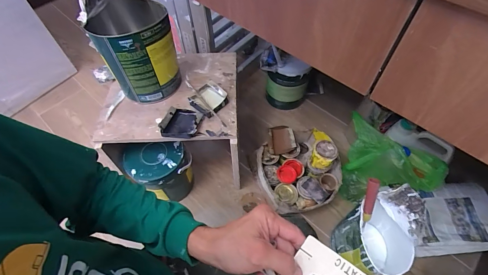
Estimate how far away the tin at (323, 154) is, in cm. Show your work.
Edge pixels: (323, 139), (323, 173)
Actual span ≈ 10.2 cm
Apparent span = 173 - 139 = 34 px
Focal length ≈ 270 px
Depth = focal length × actual span / apparent span = 270 × 10.2 / 34 = 81.0 cm
